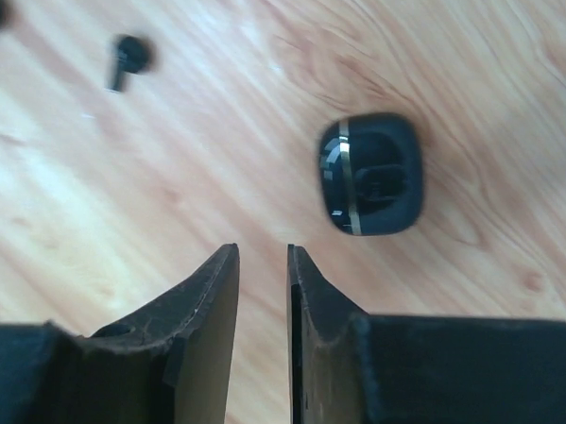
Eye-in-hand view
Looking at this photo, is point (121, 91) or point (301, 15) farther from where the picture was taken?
point (121, 91)
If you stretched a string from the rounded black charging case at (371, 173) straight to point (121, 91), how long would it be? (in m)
0.135
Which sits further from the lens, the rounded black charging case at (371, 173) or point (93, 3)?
point (93, 3)
